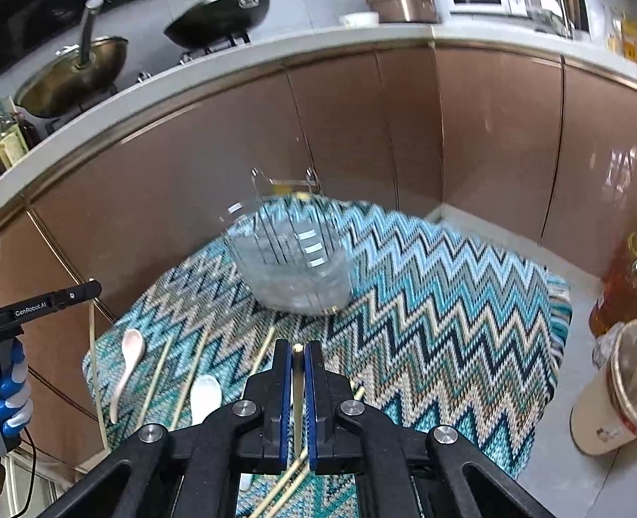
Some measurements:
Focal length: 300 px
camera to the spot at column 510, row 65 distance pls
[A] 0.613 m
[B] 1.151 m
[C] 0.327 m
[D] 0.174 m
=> A
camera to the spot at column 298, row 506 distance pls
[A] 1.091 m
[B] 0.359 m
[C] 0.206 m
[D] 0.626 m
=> C
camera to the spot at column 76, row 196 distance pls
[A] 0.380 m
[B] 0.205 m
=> A
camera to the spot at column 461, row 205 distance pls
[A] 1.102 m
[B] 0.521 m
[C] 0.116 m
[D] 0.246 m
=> A
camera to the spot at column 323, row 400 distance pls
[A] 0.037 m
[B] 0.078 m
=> B
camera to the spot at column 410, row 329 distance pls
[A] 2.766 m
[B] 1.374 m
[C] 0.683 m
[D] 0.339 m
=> D
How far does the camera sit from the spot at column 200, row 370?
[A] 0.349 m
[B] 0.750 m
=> A
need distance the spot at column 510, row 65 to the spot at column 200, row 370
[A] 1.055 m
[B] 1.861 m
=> A
